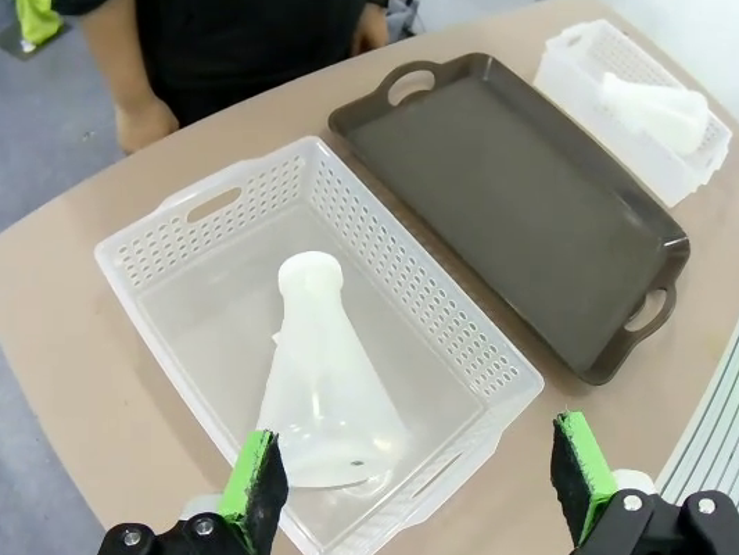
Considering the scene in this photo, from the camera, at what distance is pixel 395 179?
1.693 feet

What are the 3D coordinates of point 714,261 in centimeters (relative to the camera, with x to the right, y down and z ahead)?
(47.1, -2.6, 57.4)

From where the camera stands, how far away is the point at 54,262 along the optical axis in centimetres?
40.3

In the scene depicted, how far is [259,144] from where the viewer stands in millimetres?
510

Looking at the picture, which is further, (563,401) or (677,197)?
(677,197)

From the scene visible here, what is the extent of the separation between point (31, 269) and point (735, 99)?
1704 millimetres

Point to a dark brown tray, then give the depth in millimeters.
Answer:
(522,190), 545 millimeters

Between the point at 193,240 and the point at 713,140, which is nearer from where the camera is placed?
the point at 193,240

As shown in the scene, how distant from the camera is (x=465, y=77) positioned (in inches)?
24.88

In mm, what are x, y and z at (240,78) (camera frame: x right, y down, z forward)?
(-178, -272, 637)

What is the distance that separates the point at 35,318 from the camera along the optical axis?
0.375 meters

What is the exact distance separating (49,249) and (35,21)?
207.9cm

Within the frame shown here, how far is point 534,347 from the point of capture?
45.6cm

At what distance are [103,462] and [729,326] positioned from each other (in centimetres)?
70.2

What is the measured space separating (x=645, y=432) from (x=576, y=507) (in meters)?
0.410

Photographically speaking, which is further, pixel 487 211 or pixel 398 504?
pixel 487 211

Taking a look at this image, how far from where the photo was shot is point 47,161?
1490 mm

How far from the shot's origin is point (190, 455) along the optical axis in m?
0.353
